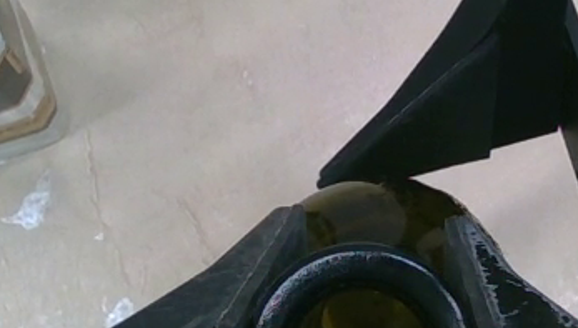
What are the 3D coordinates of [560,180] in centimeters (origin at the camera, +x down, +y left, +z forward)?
(1.1, -16.5, 42.0)

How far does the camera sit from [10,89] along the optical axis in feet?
0.889

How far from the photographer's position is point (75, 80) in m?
0.390

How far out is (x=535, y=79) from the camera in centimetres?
19.2

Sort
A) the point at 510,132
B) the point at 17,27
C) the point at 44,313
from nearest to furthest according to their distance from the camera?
the point at 510,132
the point at 17,27
the point at 44,313

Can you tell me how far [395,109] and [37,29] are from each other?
0.250 metres

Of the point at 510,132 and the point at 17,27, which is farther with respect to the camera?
the point at 17,27

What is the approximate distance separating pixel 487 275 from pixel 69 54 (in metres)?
0.328

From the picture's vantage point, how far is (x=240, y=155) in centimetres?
39.6

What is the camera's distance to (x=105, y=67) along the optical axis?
393mm

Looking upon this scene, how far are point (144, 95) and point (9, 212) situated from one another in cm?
8.5

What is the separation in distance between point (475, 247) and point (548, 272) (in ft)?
1.057

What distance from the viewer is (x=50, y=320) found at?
0.375m

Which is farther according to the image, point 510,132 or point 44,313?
point 44,313

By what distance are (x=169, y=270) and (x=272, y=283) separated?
0.949 feet

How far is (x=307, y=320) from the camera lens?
98mm

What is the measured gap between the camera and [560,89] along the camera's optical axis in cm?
19.8

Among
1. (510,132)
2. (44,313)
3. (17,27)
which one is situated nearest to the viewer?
(510,132)

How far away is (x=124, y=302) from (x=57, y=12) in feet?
0.501

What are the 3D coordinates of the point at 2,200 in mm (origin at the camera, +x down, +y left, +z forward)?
(17, 136, 378)

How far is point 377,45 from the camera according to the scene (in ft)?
1.358

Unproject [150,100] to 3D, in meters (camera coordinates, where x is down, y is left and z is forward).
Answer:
(-0.034, 0.071, 0.394)
